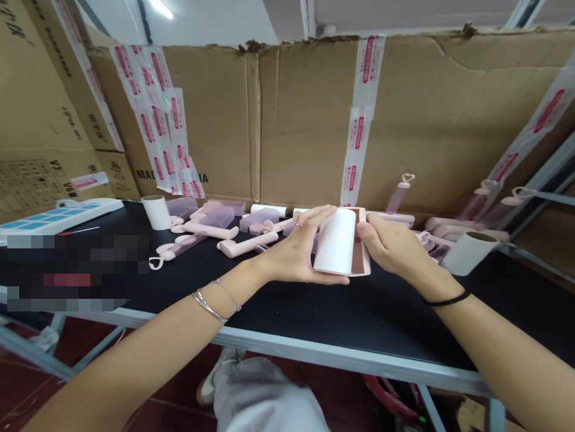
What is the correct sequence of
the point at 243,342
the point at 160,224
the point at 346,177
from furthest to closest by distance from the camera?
1. the point at 346,177
2. the point at 160,224
3. the point at 243,342

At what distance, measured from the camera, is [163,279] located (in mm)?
277

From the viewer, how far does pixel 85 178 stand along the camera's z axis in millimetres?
513

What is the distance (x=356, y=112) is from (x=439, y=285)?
17.02 inches

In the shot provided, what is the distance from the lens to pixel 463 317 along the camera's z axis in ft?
0.666

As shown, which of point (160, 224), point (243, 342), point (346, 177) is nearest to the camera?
point (243, 342)

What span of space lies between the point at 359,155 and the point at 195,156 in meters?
0.420

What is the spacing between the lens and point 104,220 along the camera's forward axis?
0.467 meters

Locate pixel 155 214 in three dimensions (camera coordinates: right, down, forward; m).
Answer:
(-0.294, -0.004, 0.410)

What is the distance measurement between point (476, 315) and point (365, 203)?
0.364 meters

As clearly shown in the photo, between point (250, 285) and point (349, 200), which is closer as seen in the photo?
point (250, 285)

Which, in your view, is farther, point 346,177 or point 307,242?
point 346,177

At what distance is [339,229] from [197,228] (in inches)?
12.27

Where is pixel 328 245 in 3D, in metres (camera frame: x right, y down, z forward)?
(0.050, 0.047, 0.234)

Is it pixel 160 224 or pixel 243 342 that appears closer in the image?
pixel 243 342

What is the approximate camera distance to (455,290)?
21.7cm

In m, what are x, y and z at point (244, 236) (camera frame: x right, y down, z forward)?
(-0.099, 0.062, 0.429)

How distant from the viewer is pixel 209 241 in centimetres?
41.2

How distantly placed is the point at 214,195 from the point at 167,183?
149mm

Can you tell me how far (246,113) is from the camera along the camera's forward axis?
426 millimetres

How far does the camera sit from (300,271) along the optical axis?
0.225m

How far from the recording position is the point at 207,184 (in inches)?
21.20

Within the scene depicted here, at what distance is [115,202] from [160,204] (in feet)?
0.779
